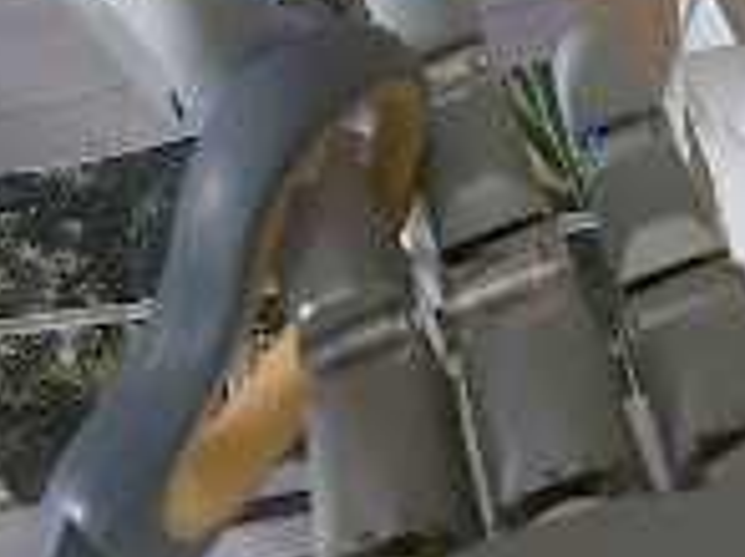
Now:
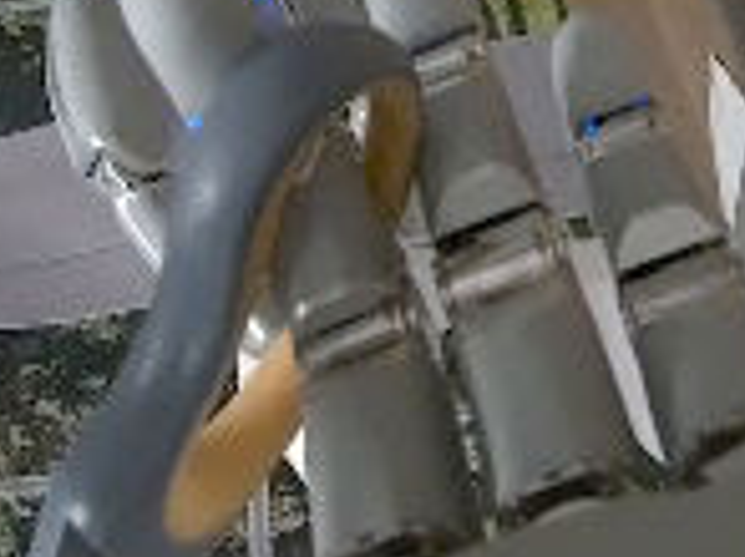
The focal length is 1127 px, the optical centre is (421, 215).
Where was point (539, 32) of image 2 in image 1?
out of view
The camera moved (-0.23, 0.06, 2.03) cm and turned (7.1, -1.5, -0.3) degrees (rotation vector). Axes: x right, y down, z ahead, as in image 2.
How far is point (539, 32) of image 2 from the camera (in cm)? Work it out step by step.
In image 1: out of view, so can't triangulate
Estimated depth ≈ 86.0 cm
